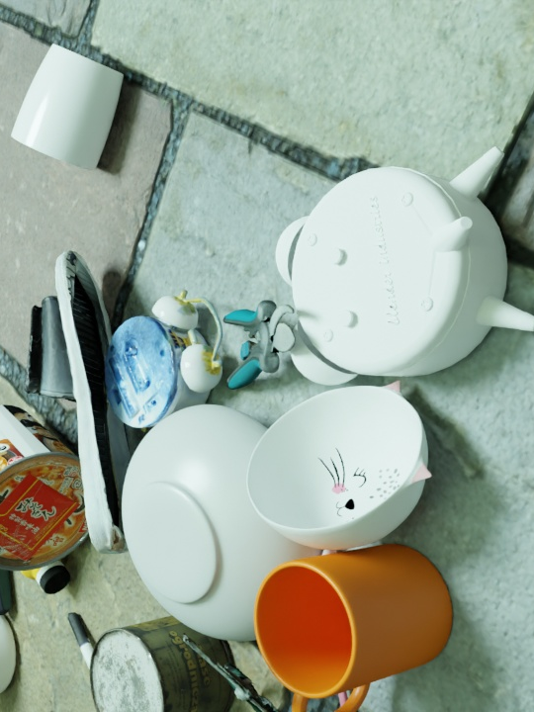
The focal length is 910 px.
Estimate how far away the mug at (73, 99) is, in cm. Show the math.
Edge pixels: (90, 59), (50, 158)
True size parallel to the image plane ~ 9.7 cm
Size in the image = sqrt((90 - 50)**2 + (158 - 59)**2) = 107 px
Distance = focal length * true size / size in the image = 910 * 9.7 / 107 = 82.5 cm
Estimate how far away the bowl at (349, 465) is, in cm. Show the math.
Edge pixels: (247, 473), (429, 473)
True size parallel to the image plane ~ 11.4 cm
Size in the image = 429 - 247 = 182 px
Distance = focal length * true size / size in the image = 910 * 11.4 / 182 = 57.0 cm
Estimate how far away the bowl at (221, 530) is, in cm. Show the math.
Edge pixels: (163, 420), (255, 638)
True size parallel to the image plane ~ 17.1 cm
Size in the image = sqrt((255 - 163)**2 + (638 - 420)**2) = 237 px
Distance = focal length * true size / size in the image = 910 * 17.1 / 237 = 65.7 cm
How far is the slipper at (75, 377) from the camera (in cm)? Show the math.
Edge pixels: (58, 257), (111, 553)
True size parallel to the image plane ~ 25.3 cm
Size in the image = sqrt((111 - 58)**2 + (553 - 257)**2) = 301 px
Distance = focal length * true size / size in the image = 910 * 25.3 / 301 = 76.5 cm
